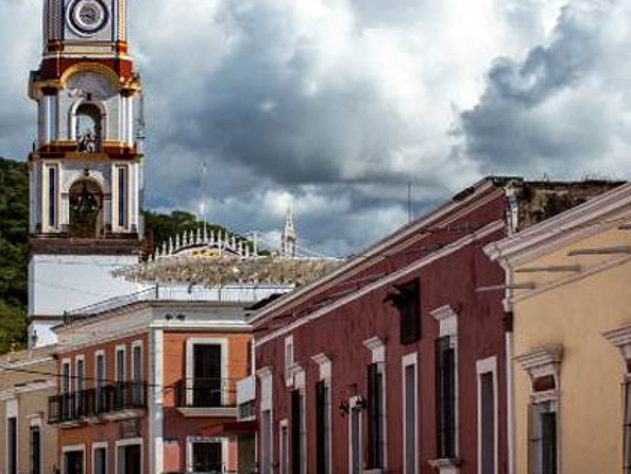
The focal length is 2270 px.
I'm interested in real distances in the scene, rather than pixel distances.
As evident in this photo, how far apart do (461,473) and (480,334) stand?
88.3 inches

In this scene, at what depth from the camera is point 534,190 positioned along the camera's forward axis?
33280 millimetres

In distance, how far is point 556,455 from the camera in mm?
31495

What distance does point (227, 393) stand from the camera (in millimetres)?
69582

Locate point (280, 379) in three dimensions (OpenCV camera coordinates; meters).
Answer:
(-0.83, 3.32, 53.01)

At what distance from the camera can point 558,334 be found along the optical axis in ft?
102

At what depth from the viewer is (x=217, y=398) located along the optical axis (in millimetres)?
69509

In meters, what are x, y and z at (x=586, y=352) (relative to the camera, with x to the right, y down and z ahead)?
(3.53, 1.50, 29.81)

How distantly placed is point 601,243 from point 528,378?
399 cm

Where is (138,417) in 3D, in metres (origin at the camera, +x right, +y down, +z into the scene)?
(-5.47, 5.58, 70.36)

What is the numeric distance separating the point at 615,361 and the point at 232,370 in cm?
4176

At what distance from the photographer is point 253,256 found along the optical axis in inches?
2948

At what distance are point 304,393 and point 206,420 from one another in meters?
20.0

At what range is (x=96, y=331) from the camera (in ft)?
246

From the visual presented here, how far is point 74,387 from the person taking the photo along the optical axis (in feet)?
255

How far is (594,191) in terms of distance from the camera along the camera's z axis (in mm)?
33474

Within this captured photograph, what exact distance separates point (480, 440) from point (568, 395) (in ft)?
13.8
